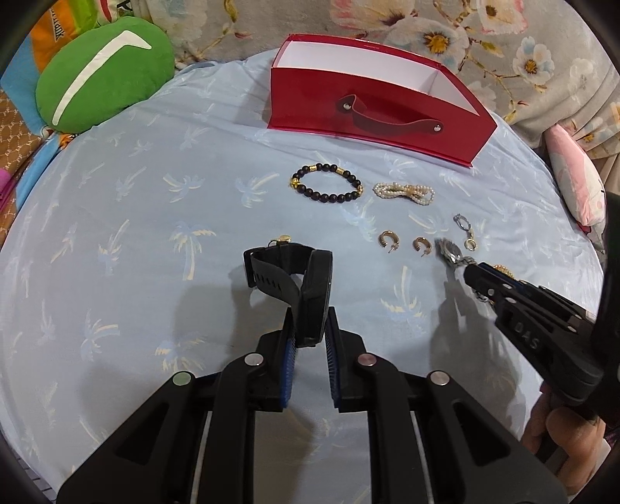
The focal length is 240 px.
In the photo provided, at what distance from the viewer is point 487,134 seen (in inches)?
9.75

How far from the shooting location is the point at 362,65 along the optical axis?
1.232 ft

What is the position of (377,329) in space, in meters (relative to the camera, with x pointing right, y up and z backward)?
(0.049, -0.057, -0.164)

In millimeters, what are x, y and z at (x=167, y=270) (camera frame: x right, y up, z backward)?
(-114, -15, -166)

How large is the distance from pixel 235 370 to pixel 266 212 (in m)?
0.158

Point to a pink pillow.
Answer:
(577,182)

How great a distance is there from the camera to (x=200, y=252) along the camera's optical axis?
17.9 cm

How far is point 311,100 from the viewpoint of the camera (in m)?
0.252

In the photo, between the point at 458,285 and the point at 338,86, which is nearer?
the point at 458,285

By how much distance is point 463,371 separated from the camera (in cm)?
14.9

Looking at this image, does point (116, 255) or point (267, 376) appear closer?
point (267, 376)

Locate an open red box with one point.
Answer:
(371, 108)

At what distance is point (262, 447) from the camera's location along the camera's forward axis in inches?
4.37

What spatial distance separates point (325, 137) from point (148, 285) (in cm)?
26.2

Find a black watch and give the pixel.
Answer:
(291, 279)

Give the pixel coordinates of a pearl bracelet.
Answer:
(403, 191)

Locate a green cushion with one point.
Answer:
[104,73]

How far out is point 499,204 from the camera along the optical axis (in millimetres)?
278

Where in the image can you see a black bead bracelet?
(328, 182)

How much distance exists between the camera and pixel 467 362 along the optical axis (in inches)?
6.00

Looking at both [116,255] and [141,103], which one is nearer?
[116,255]
